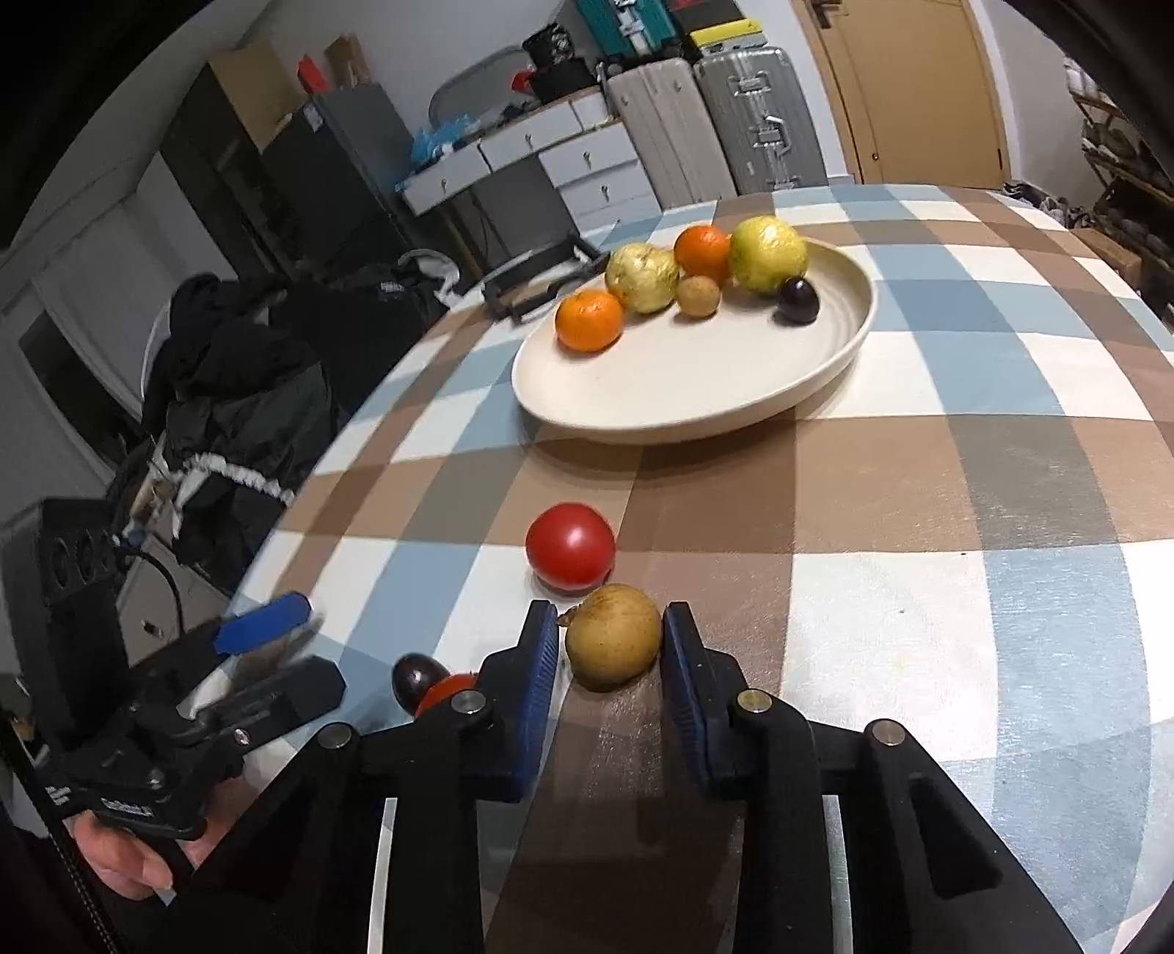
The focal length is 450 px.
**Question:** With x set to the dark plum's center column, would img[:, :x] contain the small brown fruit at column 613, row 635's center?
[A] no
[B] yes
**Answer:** A

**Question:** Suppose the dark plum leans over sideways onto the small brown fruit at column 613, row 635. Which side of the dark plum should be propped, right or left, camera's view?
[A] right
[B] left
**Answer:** A

